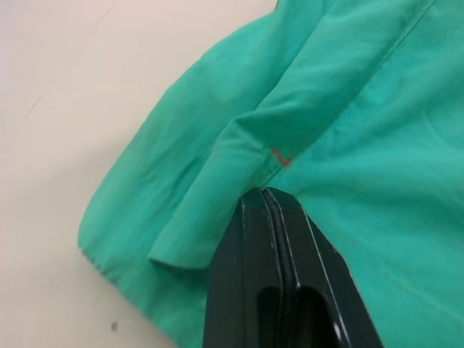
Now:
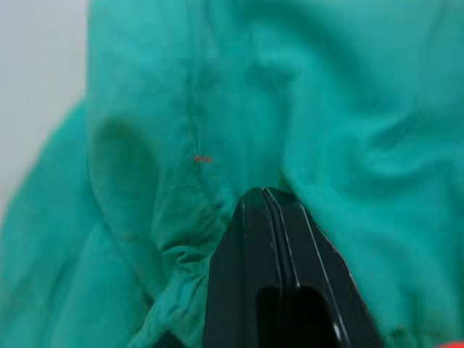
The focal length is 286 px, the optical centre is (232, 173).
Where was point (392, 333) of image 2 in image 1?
out of view
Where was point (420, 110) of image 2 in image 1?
out of view
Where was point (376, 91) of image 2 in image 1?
out of view
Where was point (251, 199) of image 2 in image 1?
on the gripper
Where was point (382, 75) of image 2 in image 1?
out of view
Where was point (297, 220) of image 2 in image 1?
on the gripper
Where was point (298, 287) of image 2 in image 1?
on the gripper
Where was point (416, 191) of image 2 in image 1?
out of view
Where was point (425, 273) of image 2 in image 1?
out of view
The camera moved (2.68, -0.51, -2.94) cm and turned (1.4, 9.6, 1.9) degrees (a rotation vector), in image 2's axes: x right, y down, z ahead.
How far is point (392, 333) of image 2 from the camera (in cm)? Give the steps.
Same point in image 1: out of view, so can't triangulate
Depth ≈ 7.2 cm
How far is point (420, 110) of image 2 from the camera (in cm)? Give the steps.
Same point in image 1: out of view, so can't triangulate
Depth ≈ 9.2 cm
